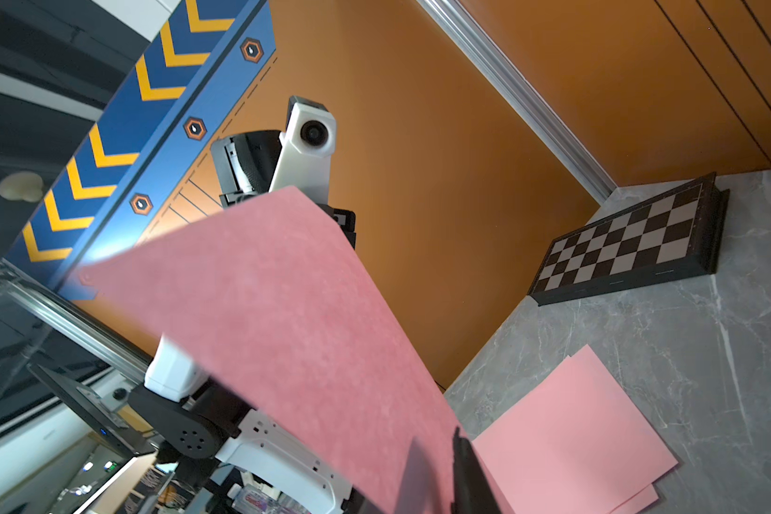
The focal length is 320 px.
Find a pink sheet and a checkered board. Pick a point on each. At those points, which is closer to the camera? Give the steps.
Pink sheet: pixel (582, 442), depth ≈ 40.3 cm
Checkered board: pixel (654, 243), depth ≈ 47.3 cm
Comparison: 40.3 < 47.3
Answer: pink sheet
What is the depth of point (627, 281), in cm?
49.5
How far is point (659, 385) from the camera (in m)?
0.371
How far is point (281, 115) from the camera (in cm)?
69.3
